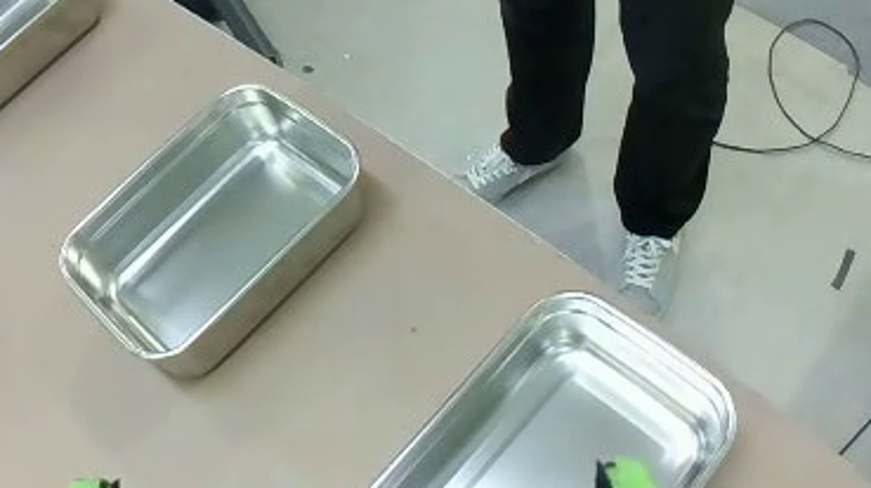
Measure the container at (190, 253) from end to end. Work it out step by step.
Physical size ≈ 18.9 cm
Endpoints: (113, 331), (321, 122)
Apparent size = sqrt((321 - 113)^2 + (331 - 122)^2) = 295 px
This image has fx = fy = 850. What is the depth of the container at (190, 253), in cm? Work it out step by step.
Depth = focal length * physical size / apparent size = 850 * 18.9 / 295 = 54.5 cm
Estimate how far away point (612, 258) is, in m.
1.458
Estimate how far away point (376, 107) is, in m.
1.775
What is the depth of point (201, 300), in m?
0.558
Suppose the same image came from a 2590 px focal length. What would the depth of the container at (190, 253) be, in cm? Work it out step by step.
Depth = focal length * physical size / apparent size = 2590 * 18.9 / 295 = 165.9 cm
